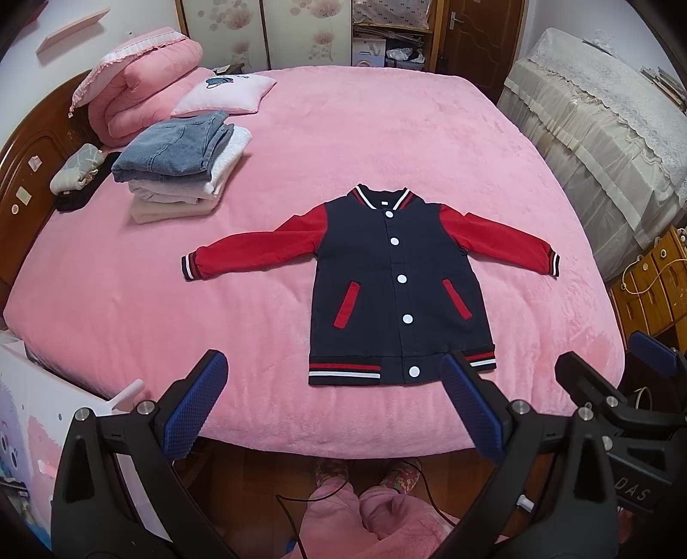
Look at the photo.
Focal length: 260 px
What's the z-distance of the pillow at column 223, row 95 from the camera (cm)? Approx. 95.4 centimeters.
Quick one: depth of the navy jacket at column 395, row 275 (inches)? Approx. 21.2 inches.
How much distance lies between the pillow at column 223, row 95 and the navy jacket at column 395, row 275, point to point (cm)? Approx. 117.6 centimeters.
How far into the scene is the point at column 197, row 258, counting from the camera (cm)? Approx. 54.1 centimeters.
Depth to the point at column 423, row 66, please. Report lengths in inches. Approx. 81.0 inches.
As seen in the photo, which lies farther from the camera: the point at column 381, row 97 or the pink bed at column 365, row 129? The point at column 381, row 97.
